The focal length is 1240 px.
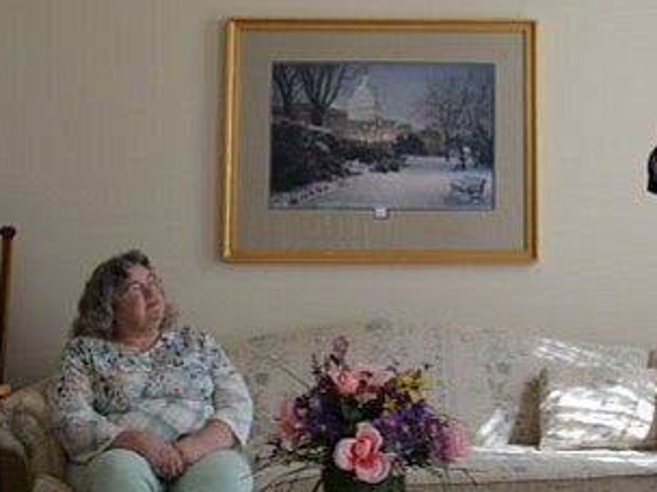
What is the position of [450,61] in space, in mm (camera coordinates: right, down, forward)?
(454, -689, 4571)

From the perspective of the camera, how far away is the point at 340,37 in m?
4.62

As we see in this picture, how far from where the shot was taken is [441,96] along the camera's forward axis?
180 inches

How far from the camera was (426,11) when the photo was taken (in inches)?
182

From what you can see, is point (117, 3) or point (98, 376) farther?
point (117, 3)

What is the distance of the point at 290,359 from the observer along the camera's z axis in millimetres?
4363

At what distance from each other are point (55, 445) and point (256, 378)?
839mm

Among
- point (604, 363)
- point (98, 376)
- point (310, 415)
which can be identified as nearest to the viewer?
point (310, 415)

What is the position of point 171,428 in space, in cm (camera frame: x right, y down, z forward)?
(-42, 49, 347)

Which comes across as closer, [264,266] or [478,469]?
[478,469]

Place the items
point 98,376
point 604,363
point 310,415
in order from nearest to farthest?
point 310,415 < point 98,376 < point 604,363

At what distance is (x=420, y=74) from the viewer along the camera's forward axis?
15.0ft

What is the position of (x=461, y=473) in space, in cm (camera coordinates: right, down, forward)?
(38, 65, 356)

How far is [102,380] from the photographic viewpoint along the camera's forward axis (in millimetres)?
3514

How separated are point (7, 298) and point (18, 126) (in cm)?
65

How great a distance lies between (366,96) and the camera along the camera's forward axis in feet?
15.1

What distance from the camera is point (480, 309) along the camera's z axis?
4.57m

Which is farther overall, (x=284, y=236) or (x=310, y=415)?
(x=284, y=236)

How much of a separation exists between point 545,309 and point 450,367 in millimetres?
505

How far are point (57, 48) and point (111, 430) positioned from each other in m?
1.89

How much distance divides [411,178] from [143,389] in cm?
148

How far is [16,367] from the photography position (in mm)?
4720

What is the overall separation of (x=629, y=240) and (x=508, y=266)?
46 centimetres
